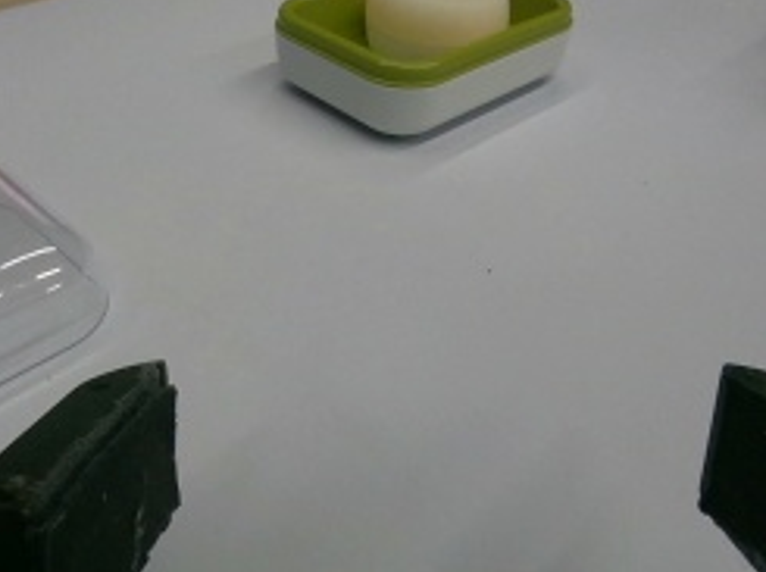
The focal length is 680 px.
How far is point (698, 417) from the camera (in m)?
0.209
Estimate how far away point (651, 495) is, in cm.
18.9
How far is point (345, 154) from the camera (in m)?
0.295
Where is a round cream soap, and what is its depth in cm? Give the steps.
Position in the image: (429, 17)
Endpoints: (367, 20), (508, 20)
Apparent span = 508 − 367 = 141 px
Physical span ≈ 6.5 cm
Depth = focal length × physical span ÷ apparent span = 680 × 6.5 ÷ 141 = 31.3 cm
